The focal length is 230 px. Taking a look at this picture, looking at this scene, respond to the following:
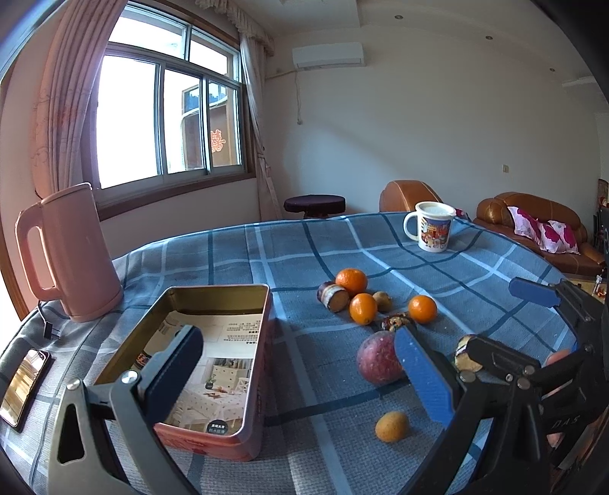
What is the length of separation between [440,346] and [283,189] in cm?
261.5

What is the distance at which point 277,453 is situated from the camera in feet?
0.426

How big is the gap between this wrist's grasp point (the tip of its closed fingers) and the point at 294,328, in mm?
144

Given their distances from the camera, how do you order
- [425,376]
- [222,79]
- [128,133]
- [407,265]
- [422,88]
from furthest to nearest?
[422,88] > [222,79] > [128,133] > [407,265] > [425,376]

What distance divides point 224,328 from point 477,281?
16.61 inches

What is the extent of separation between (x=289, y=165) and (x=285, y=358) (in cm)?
257.1

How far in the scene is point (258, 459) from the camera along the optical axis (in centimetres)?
12.5

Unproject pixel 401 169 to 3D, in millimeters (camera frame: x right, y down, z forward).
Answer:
(1118, -985, 2192)

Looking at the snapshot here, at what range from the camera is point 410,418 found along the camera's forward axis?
14.4 cm

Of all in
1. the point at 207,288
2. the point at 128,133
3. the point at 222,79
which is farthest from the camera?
the point at 222,79

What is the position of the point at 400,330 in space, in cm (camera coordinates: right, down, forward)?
(5.0, 3.4, 10.2)

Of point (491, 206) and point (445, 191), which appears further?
point (445, 191)

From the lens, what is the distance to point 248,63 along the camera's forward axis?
1.637m

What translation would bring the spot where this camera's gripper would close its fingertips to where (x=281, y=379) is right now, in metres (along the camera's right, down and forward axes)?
(-0.015, 0.077, 0.069)

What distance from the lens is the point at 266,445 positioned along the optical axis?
13.7 centimetres

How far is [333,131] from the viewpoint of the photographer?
2.224 meters

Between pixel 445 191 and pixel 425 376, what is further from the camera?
pixel 445 191

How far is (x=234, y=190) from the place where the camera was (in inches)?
79.05

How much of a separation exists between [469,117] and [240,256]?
112.62 inches

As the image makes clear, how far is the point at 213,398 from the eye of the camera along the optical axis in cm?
17.7

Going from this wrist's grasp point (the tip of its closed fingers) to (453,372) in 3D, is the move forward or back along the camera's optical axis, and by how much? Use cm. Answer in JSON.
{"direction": "back", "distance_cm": 6.6}

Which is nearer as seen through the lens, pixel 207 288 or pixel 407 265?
pixel 207 288

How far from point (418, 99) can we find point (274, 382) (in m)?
2.782

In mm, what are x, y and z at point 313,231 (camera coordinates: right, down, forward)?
(35, -63, 497)

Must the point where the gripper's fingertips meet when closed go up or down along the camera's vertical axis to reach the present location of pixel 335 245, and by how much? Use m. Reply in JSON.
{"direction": "up", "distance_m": 0.067}

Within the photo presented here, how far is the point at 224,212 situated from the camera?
1892 mm

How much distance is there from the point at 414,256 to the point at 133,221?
129.5 centimetres
